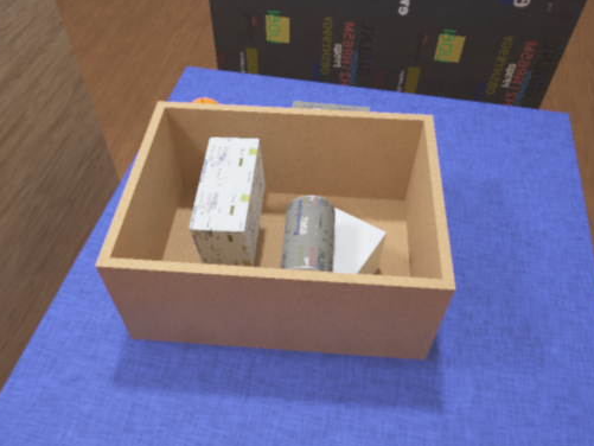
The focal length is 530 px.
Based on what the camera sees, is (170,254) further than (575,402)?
Yes

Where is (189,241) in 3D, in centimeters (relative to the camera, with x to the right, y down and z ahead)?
(-16.9, 2.9, 83.2)

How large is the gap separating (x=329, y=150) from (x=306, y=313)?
288 mm

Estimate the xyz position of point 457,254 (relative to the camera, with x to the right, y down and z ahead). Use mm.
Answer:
(247, 49, 822)

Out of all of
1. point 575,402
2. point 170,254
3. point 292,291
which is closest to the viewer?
point 292,291

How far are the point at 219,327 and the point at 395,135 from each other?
375 millimetres

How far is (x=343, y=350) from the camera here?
0.703m

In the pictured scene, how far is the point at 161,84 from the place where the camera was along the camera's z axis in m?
2.174

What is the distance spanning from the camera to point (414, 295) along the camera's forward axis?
1.943ft

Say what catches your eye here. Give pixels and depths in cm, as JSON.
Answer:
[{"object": "box", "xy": [229, 203], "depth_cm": 66.6}, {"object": "can", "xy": [308, 235], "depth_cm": 65.2}]

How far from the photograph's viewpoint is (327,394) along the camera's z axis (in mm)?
674

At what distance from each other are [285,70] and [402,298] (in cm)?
90.0

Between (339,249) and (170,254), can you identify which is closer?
(339,249)

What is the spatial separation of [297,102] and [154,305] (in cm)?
55.1

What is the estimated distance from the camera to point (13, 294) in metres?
1.097

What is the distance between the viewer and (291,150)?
82.5 cm

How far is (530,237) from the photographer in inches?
33.25

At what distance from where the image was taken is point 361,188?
2.875ft
